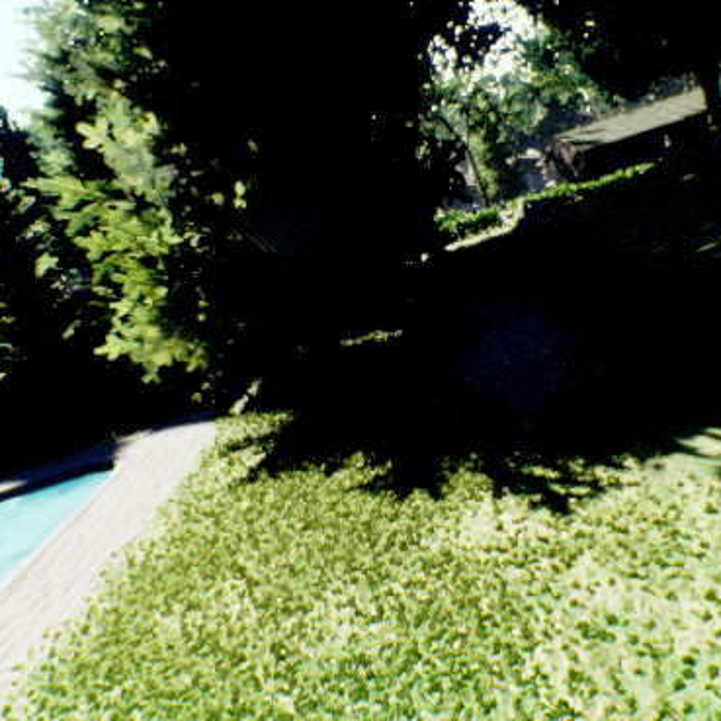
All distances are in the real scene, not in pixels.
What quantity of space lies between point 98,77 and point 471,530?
1419 centimetres

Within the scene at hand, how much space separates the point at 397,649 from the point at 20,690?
5430mm

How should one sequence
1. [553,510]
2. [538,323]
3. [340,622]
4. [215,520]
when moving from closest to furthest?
[340,622]
[553,510]
[215,520]
[538,323]

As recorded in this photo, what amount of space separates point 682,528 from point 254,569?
245 inches

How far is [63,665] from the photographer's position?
9552mm

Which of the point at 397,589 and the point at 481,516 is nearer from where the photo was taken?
the point at 397,589

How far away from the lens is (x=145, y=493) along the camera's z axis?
1581 centimetres

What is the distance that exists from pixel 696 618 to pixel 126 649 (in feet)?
23.8

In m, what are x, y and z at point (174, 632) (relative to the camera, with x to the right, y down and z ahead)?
(-2.56, 3.70, 9.40)

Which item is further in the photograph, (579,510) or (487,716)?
(579,510)

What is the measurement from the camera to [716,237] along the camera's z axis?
780 inches

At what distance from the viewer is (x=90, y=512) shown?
1578 centimetres

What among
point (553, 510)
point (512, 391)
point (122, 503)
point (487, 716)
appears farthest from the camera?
point (122, 503)

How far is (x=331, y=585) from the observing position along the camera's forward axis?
909 centimetres

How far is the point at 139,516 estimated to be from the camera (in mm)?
14371

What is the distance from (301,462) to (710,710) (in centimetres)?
947

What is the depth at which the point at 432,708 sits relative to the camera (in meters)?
6.36

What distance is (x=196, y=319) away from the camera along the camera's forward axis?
1631 cm

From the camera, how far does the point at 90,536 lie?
46.7 feet

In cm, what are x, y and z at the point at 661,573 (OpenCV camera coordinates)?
(330, 228, 704)

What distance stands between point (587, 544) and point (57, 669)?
7427 mm

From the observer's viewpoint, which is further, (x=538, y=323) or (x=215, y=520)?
(x=538, y=323)

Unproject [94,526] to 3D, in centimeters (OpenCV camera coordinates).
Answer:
(-586, 357, 1475)
